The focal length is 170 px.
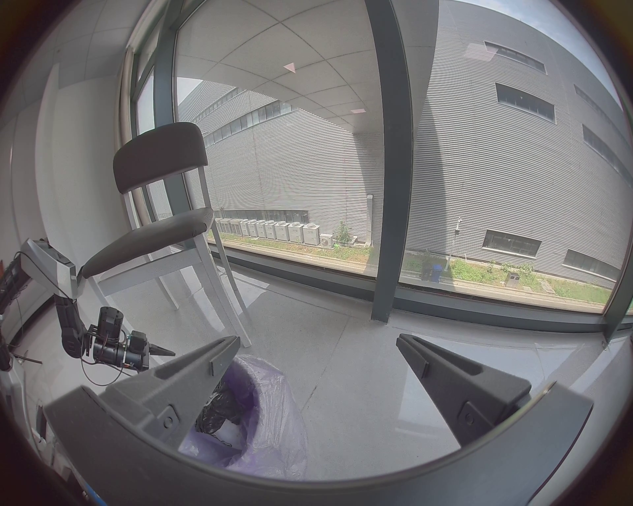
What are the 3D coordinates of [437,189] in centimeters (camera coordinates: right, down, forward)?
(37.5, -19.6, 43.7)

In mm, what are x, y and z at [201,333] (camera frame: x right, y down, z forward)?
(-461, 320, 574)

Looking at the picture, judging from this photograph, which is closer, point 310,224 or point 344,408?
point 344,408

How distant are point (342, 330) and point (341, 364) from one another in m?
0.128

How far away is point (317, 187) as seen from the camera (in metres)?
0.630

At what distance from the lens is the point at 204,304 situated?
0.726 meters

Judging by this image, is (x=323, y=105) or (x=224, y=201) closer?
(x=323, y=105)

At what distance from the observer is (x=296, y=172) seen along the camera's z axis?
640mm

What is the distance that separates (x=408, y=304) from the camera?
1.881 feet

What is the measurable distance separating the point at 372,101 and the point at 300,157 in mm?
326

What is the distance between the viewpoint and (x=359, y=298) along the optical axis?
681 mm

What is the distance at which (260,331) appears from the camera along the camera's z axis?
587 mm

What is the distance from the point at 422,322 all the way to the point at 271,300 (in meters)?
0.624

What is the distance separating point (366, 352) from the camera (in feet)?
1.569

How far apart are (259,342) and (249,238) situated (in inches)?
24.11

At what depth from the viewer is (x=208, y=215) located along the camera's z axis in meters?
0.429

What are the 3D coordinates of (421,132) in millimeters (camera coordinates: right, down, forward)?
(309, -356, 386)

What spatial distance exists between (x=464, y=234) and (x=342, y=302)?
0.518m

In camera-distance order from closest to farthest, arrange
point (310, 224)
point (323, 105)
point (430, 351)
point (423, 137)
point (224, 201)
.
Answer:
1. point (430, 351)
2. point (423, 137)
3. point (323, 105)
4. point (310, 224)
5. point (224, 201)

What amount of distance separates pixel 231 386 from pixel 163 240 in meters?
0.327

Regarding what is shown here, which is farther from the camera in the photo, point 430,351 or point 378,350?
point 378,350

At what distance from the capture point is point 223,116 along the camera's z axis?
2.189 feet

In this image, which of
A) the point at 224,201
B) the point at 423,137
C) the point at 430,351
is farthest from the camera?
the point at 224,201
